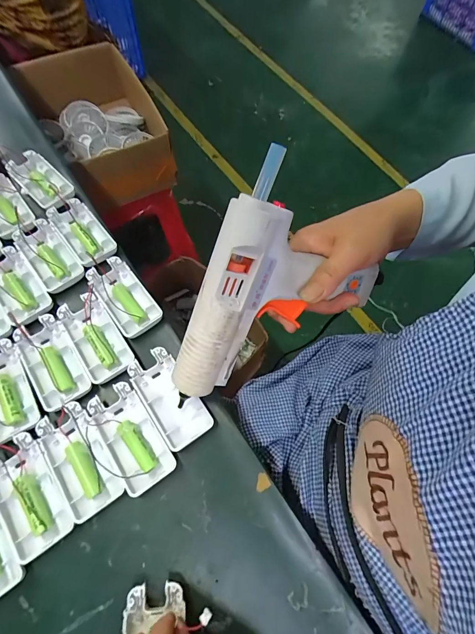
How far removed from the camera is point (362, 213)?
0.974 ft

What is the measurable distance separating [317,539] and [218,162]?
4.783 feet

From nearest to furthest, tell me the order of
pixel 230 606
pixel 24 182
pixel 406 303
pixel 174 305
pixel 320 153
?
pixel 230 606, pixel 24 182, pixel 174 305, pixel 406 303, pixel 320 153

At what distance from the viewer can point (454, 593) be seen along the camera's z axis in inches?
7.18

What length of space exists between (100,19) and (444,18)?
5.977 ft

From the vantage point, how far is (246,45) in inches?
73.38

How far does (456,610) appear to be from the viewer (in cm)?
18.0

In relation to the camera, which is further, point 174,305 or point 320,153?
point 320,153

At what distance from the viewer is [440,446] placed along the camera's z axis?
20.5 centimetres

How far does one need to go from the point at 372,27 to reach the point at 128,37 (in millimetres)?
1370

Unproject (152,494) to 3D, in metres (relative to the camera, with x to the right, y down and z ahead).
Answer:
(-0.074, 0.155, 0.290)

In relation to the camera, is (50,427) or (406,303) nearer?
(50,427)

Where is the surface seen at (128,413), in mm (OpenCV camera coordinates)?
(-104, 92, 318)

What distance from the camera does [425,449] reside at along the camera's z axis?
0.699 ft

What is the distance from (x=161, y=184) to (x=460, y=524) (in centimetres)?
78.2

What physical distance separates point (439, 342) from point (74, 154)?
0.82m

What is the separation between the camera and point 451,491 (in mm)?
187

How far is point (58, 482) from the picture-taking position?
0.931 feet

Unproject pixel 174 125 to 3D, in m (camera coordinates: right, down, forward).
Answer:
(-0.281, -0.853, 1.476)

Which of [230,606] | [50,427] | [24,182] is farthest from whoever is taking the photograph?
[24,182]

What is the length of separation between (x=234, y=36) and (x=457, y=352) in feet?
7.43

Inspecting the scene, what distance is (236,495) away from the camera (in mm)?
295

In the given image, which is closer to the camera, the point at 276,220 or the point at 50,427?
the point at 276,220
